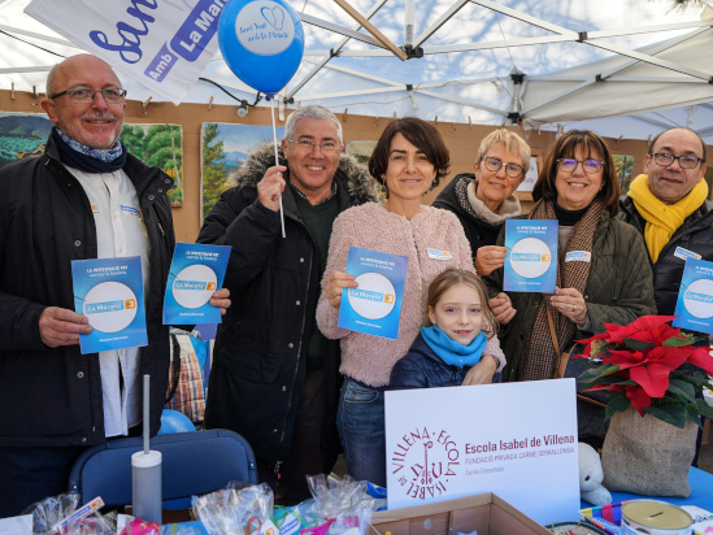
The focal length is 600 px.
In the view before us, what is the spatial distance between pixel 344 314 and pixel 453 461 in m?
0.62

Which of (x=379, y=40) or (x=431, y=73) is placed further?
(x=431, y=73)

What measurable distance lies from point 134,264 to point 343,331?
2.46 feet

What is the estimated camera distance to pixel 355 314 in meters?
1.91

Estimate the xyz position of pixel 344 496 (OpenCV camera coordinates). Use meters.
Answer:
(-0.03, 0.50, 1.31)

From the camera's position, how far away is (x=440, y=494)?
1.44 m

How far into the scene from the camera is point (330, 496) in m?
1.32

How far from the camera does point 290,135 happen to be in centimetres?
254

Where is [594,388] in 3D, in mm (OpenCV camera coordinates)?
(668, 341, 1658)

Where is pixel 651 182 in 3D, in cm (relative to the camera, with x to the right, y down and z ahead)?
(137, -40, 274)

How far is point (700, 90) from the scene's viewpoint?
4858mm

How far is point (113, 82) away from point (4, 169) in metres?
0.45

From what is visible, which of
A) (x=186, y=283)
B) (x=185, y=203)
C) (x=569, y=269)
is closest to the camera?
(x=186, y=283)

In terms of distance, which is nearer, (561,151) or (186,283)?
(186,283)

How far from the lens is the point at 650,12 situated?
4769 millimetres

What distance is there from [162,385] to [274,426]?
1.81 ft

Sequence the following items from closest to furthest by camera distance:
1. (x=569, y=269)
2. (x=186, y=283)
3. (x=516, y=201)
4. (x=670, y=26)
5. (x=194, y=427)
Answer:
(x=186, y=283)
(x=569, y=269)
(x=516, y=201)
(x=194, y=427)
(x=670, y=26)

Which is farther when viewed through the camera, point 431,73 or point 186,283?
point 431,73

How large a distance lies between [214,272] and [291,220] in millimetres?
484

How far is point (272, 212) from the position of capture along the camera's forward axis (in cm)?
225

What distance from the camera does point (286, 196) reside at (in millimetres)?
2409

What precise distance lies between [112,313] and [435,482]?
3.31ft

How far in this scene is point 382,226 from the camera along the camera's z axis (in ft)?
7.06
